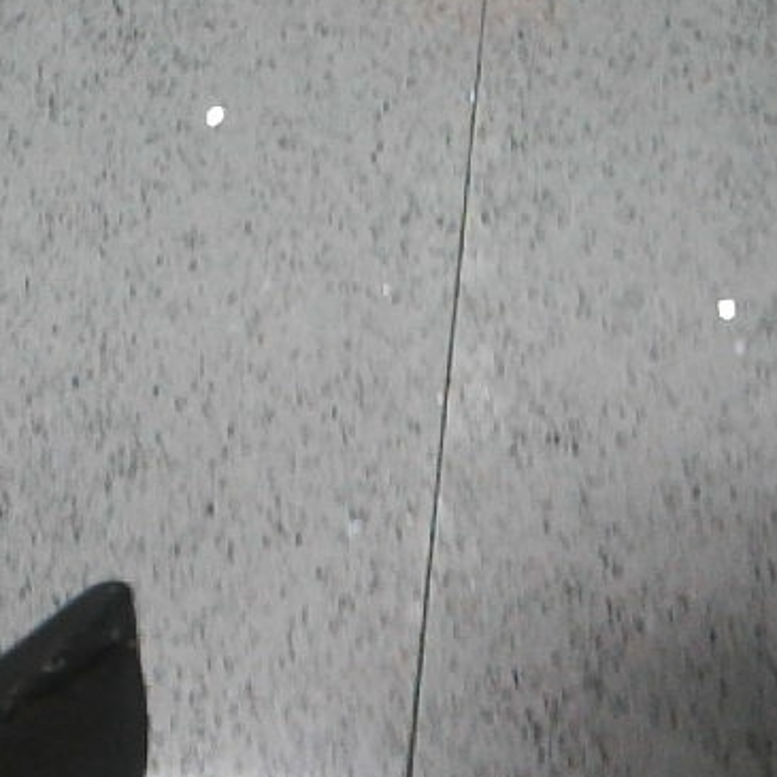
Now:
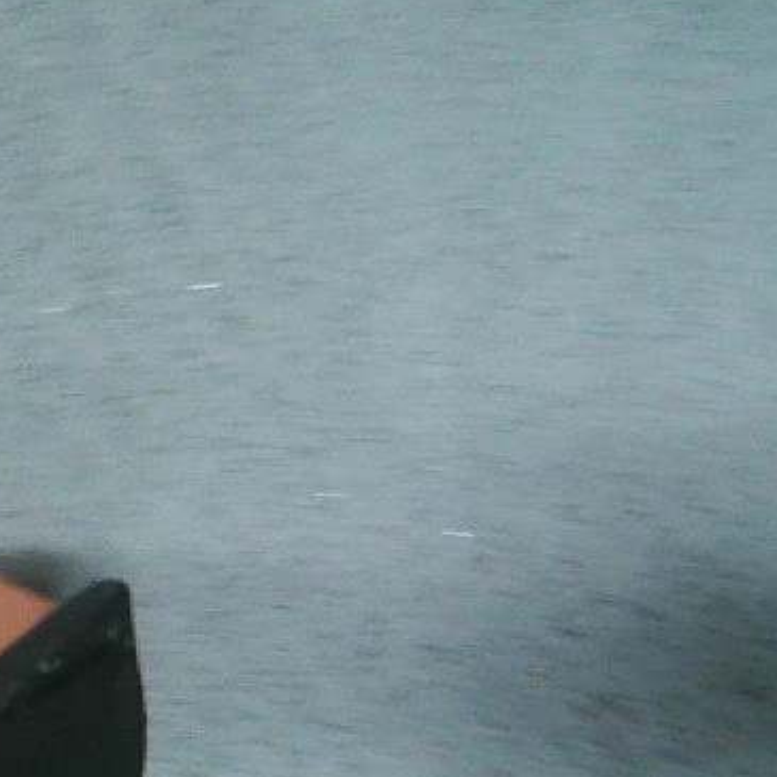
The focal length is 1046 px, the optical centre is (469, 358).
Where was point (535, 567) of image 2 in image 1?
out of view
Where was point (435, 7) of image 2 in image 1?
out of view
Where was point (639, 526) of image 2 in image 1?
out of view
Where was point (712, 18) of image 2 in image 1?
out of view
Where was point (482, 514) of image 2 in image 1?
out of view
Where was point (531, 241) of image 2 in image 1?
out of view
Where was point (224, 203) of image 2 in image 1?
out of view
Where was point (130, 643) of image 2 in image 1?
on the gripper
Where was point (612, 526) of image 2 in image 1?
out of view
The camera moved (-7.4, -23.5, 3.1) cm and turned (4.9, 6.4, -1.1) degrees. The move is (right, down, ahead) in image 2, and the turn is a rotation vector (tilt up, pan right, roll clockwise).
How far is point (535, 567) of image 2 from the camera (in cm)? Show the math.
Same point in image 1: out of view, so can't triangulate
Estimated depth ≈ 33.5 cm
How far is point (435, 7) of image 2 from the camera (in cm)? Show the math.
Same point in image 1: out of view, so can't triangulate
Estimated depth ≈ 43.3 cm
